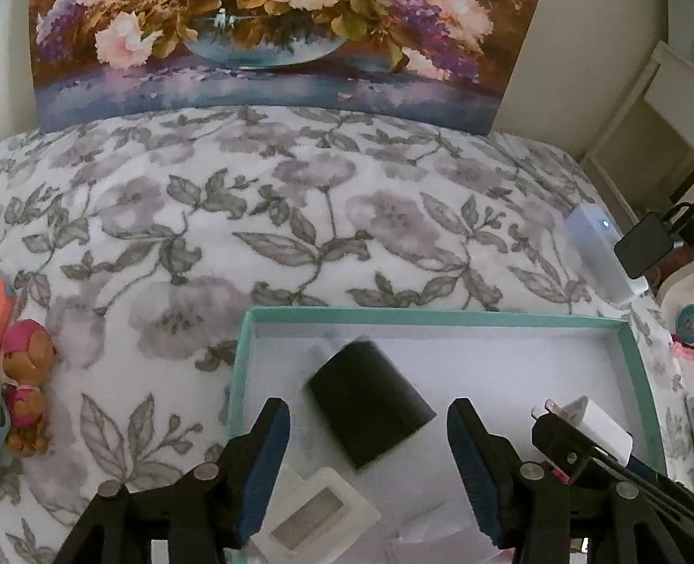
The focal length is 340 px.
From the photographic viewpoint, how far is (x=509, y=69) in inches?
12.43

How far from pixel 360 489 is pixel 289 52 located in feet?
1.26

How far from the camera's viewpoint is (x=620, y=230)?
1.185 feet

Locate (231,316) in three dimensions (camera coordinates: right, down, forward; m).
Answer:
(-0.069, 0.019, 0.197)

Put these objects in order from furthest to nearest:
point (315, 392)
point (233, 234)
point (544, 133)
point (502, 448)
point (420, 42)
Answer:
point (544, 133)
point (420, 42)
point (233, 234)
point (315, 392)
point (502, 448)

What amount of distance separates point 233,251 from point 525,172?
34.0 cm

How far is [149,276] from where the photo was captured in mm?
201

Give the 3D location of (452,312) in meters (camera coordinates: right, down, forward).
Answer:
(0.060, 0.017, 0.188)

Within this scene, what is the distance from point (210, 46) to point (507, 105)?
402mm

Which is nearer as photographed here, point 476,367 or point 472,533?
point 472,533

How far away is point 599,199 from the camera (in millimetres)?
388

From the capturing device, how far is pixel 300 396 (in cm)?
17.4

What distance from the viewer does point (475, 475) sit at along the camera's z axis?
77 millimetres

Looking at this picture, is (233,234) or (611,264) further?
(611,264)

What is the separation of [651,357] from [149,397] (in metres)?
0.43

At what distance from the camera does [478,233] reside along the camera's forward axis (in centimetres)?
27.6

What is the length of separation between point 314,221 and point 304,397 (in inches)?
5.10

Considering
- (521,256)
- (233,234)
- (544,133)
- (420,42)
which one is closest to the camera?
(233,234)

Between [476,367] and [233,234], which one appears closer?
[476,367]

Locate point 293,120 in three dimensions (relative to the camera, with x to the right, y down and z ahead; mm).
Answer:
(-56, -169, 327)

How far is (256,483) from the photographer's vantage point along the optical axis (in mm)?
70

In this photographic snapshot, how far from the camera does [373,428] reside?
0.489 ft

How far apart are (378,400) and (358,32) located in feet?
1.13
